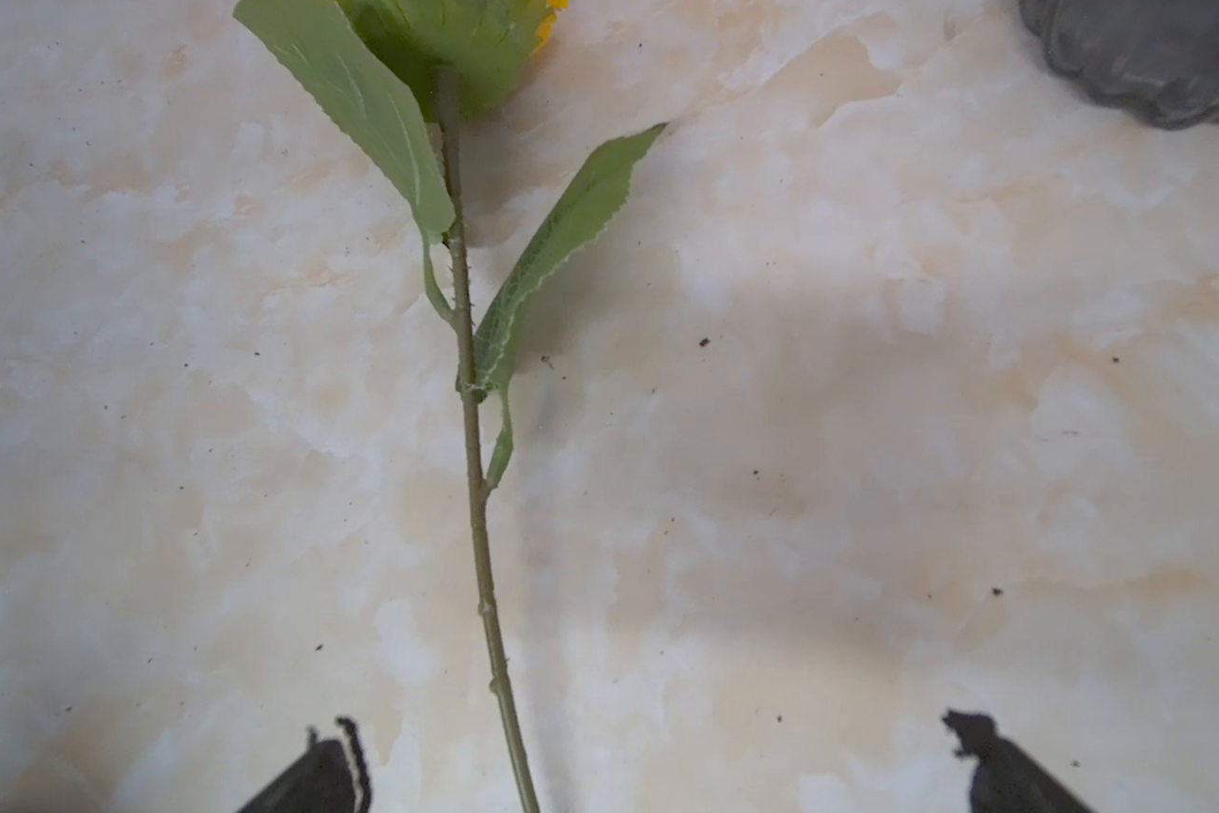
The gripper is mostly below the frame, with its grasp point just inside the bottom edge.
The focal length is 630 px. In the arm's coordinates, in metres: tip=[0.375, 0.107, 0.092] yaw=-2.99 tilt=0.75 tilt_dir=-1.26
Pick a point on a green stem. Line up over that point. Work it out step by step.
Green stem: pixel (446, 77)
Where the gripper would land: (708, 714)
Gap right in the picture ≈ -0.071 m
Gap up in the picture ≈ 0.165 m
Picture right, in the arm's axes = (cos(yaw), sin(yaw)) = (cos(-2.99), sin(-2.99)) = (-0.989, -0.151)
Picture up, in the arm's axes = (-sin(yaw), cos(yaw)) = (0.151, -0.989)
Move = gap right · picture right + gap up · picture up = -0.071 · (-0.989, -0.151) + 0.165 · (0.151, -0.989) = (0.095, -0.152) m
Target = tip + move = (0.375, 0.107) + (0.095, -0.152) = (0.470, -0.045) m
Distance to move = √(0.095² + (-0.152)²) = 0.179 m
Already lined up (within 0.02 m)? 0.179 ≥ 0.02, so no
